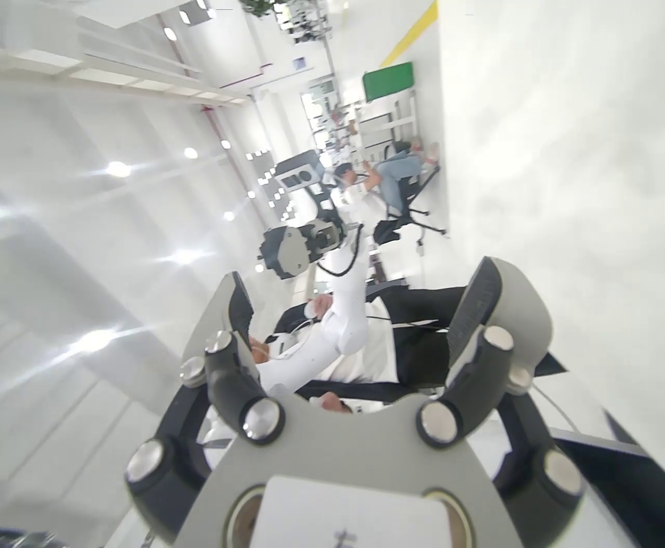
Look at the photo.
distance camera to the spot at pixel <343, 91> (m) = 5.37
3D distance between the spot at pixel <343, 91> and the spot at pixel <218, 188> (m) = 3.75
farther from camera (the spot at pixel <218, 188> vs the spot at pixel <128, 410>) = spot at pixel <218, 188>
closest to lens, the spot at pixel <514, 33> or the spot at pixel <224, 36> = spot at pixel <514, 33>
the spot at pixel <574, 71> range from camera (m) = 0.20
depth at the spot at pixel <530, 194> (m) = 0.28
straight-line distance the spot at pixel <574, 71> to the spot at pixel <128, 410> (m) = 5.42
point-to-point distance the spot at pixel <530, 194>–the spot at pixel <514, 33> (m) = 0.17
